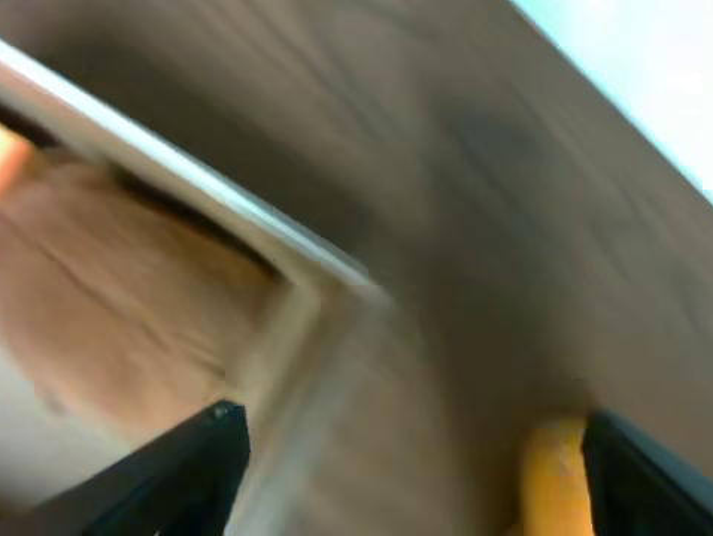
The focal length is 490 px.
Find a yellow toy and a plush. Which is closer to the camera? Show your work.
Yellow toy: at (558, 477), depth: about 26.0 cm
Plush: at (105, 318), depth: about 21.9 cm
Comparison: 21.9 < 26.0
Closer to the camera: plush
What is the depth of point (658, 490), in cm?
6.8
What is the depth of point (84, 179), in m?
0.221
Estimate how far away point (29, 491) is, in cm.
20.3
